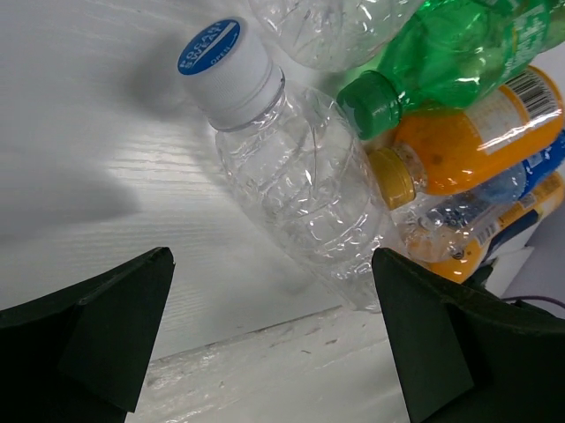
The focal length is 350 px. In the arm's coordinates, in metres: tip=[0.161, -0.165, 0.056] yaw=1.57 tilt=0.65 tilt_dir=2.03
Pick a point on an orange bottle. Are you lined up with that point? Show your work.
Orange bottle: at (442, 154)
Going straight down, the gripper lands at: (218, 200)
Error right in the picture: about 0.125 m
Error up in the picture: about 0.010 m
Picture right, in the arm's axes = (cos(yaw), sin(yaw)) = (cos(1.57), sin(1.57)) = (0.001, 1.000)
Picture up, in the arm's axes = (-sin(yaw), cos(yaw)) = (-1.000, 0.001)
Move = error right * picture right + error up * picture up = 0.125 * (0.001, 1.000) + 0.010 * (-1.000, 0.001) = (-0.010, 0.125) m
Goal = tip + move = (0.161, -0.165) + (-0.010, 0.125) = (0.151, -0.040) m
Length of the move = sqrt((-0.010)^2 + 0.125^2) = 0.125 m
Lined up (within 0.02 m)? 0.125 >= 0.02, so no
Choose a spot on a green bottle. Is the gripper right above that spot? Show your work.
Green bottle: at (460, 48)
Going straight down, the gripper lands at: (218, 200)
Error right in the picture: about 0.112 m
Error up in the picture: about 0.070 m
Picture right, in the arm's axes = (cos(yaw), sin(yaw)) = (cos(1.57), sin(1.57)) = (0.001, 1.000)
Picture up, in the arm's axes = (-sin(yaw), cos(yaw)) = (-1.000, 0.001)
Move = error right * picture right + error up * picture up = 0.112 * (0.001, 1.000) + 0.070 * (-1.000, 0.001) = (-0.070, 0.112) m
Goal = tip + move = (0.161, -0.165) + (-0.070, 0.112) = (0.091, -0.053) m
Length of the move = sqrt((-0.070)^2 + 0.112^2) = 0.132 m
Lined up (within 0.02 m)? 0.132 >= 0.02, so no
